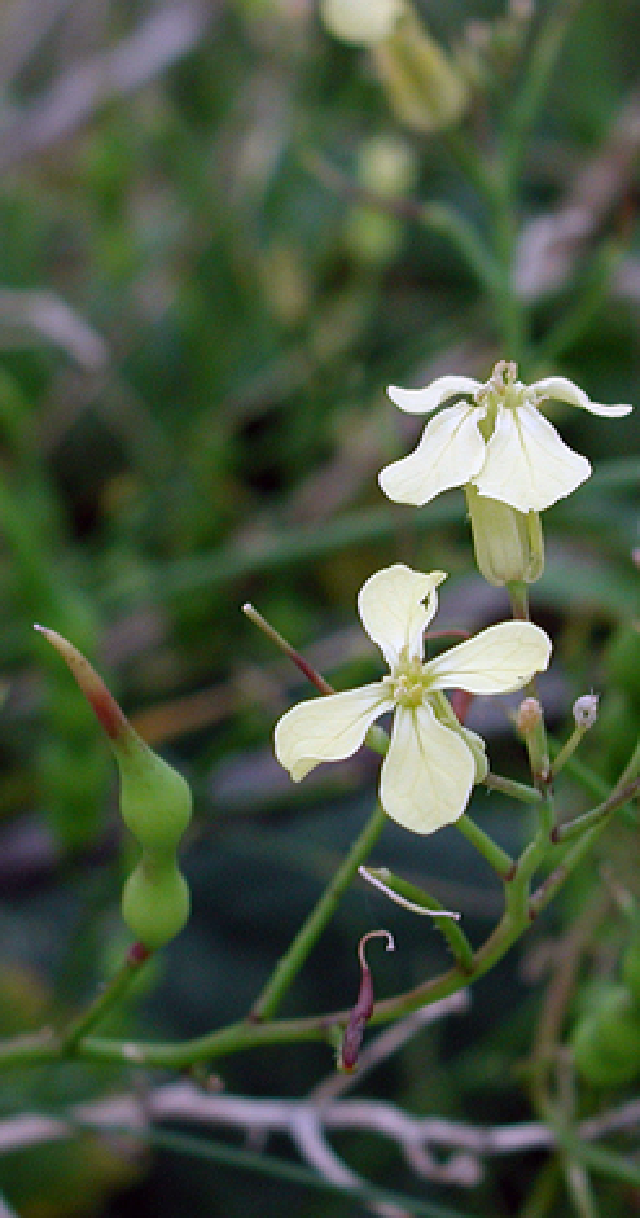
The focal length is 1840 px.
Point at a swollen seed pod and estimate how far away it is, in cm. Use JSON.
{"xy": [141, 812], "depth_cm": 17.6}
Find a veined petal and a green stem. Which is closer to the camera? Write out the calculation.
Veined petal: at (426, 773), depth ≈ 16.0 cm
Green stem: at (317, 921), depth ≈ 18.8 cm
Depths: 16.0 < 18.8
Closer: veined petal
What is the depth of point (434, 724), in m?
0.165
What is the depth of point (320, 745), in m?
0.165
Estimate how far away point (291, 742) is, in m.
0.166
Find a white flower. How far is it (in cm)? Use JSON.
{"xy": [413, 700], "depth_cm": 16.9}
